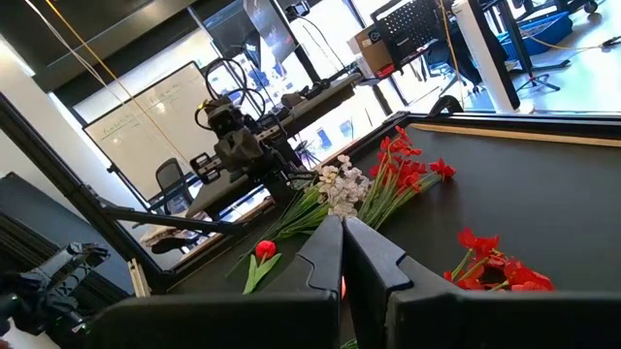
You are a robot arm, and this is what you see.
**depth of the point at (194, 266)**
~774 mm

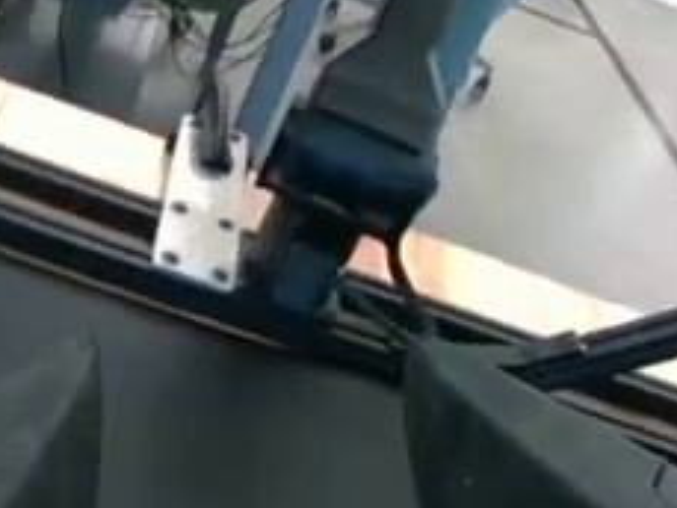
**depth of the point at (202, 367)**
~512 mm

